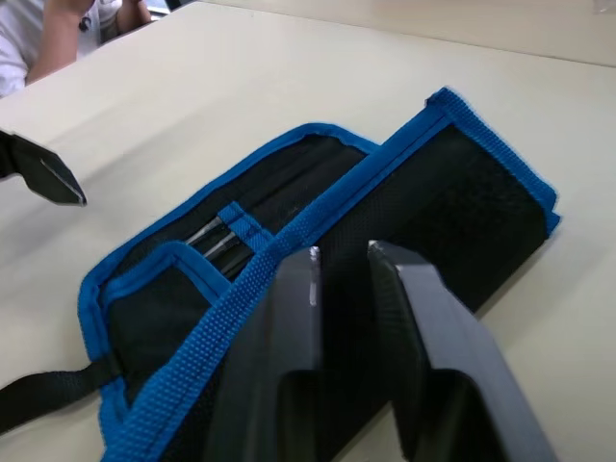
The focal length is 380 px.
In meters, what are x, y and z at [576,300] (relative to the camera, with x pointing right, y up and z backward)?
(0.091, -0.025, -0.127)

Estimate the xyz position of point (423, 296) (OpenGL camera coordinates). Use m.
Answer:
(0.021, -0.013, -0.069)

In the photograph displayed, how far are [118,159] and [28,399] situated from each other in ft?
0.558

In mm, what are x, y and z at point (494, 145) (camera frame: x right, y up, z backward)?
(66, 29, -134)

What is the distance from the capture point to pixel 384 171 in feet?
0.422

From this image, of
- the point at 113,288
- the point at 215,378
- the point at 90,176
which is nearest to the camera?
the point at 215,378

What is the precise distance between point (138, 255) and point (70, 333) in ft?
0.150

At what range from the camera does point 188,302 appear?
0.169 m

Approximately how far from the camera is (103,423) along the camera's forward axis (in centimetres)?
13.9

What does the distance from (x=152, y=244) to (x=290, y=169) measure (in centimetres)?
8.1

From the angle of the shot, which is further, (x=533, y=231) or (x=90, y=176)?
(x=90, y=176)

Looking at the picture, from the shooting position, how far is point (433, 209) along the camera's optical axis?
12.7 centimetres

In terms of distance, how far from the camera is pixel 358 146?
0.204 m

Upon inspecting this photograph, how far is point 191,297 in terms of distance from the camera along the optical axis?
0.556ft

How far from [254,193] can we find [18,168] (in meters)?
0.131

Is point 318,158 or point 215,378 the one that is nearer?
point 215,378

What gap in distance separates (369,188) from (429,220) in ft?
0.075

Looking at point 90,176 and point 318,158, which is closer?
point 318,158

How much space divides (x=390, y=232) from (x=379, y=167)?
23mm

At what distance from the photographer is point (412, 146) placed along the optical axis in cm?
13.2

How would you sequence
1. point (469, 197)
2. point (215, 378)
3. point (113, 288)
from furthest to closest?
1. point (113, 288)
2. point (469, 197)
3. point (215, 378)

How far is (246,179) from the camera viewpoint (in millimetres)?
205

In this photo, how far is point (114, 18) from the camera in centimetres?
88.9
